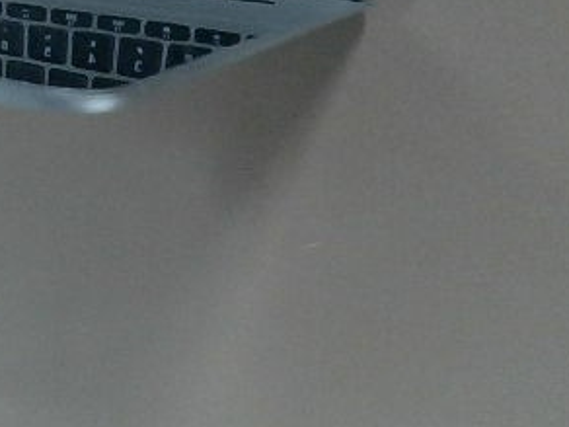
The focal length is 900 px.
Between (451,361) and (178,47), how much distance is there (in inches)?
7.59

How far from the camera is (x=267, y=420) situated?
338mm

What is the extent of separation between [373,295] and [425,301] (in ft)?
0.058

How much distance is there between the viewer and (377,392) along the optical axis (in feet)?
1.072

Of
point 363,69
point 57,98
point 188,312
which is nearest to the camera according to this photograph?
point 57,98

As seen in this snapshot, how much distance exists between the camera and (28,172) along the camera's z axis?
34.7 centimetres

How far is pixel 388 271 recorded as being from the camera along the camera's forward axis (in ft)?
1.049

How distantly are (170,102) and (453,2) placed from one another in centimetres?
10.2

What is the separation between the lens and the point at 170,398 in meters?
0.346

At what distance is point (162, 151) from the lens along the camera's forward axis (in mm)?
333

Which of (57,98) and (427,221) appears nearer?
(57,98)

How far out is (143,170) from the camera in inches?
13.22

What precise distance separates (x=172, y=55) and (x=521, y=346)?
203 mm

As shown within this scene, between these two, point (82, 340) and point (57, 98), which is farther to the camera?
point (82, 340)

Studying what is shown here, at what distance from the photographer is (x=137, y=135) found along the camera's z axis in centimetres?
33.4

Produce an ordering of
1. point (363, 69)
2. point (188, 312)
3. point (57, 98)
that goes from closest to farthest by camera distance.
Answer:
1. point (57, 98)
2. point (363, 69)
3. point (188, 312)

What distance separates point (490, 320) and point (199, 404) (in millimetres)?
112

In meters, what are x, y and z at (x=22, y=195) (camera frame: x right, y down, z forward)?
(-0.104, -0.007, 0.349)

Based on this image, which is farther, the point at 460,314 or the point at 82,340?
the point at 82,340

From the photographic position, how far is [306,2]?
293mm

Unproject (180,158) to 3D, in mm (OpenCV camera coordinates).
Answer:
(-38, -20, 332)

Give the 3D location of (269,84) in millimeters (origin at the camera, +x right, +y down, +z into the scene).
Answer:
(-5, -45, 320)

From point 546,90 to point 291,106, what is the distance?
3.22 inches
